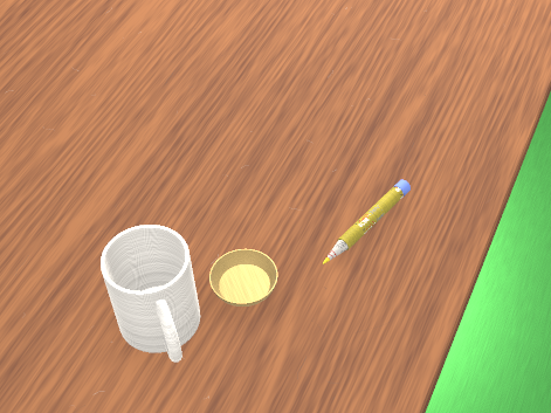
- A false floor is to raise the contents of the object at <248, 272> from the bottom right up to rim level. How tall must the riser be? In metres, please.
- 0.013m
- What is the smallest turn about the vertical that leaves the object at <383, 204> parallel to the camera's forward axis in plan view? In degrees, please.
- 44°
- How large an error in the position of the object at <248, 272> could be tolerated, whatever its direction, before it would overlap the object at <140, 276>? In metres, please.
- 0.015m
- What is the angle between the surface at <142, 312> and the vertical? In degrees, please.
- 0°
